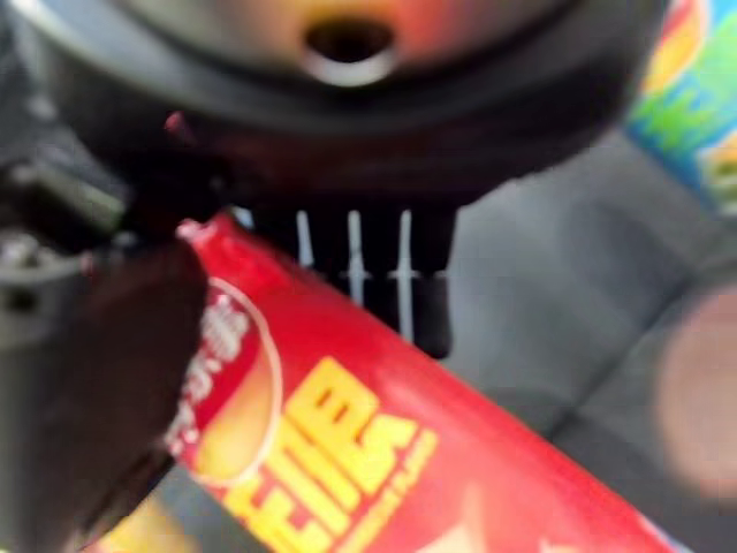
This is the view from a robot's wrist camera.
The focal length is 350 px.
Out of the surface at [107, 188] and the surface at [394, 345], which one is the farther away?
A) the surface at [107, 188]
B) the surface at [394, 345]

B) the surface at [394, 345]

If you measured straight from the surface at [261, 371] to the surface at [419, 341] with a ruler, what would you get? I need it in cm. A rough figure will do.

5cm

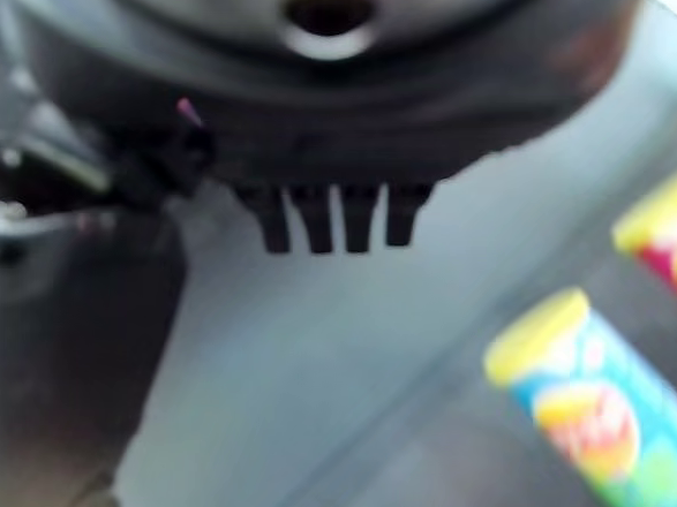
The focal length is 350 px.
Out of the surface at [344, 358] and the surface at [675, 460], which one is the farther away?
A) the surface at [344, 358]
B) the surface at [675, 460]

A) the surface at [344, 358]

If you measured straight from the surface at [344, 358] to the surface at [583, 250] with a ruler, what would you get?
A) 87cm
B) 24cm
C) 164cm
D) 46cm

B) 24cm

